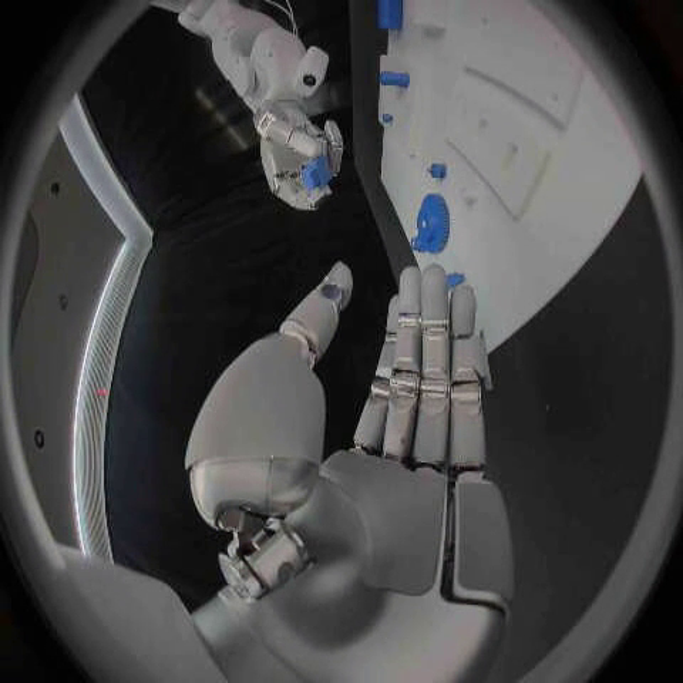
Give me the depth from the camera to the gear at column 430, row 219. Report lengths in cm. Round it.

About 20 centimetres.

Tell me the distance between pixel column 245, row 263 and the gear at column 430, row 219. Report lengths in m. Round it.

About 0.89 metres.

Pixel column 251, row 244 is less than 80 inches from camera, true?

Yes

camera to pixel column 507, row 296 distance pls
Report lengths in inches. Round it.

I'd estimate 5 inches.

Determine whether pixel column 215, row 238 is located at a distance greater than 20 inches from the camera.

Yes

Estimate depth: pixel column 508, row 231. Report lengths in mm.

About 112 millimetres.

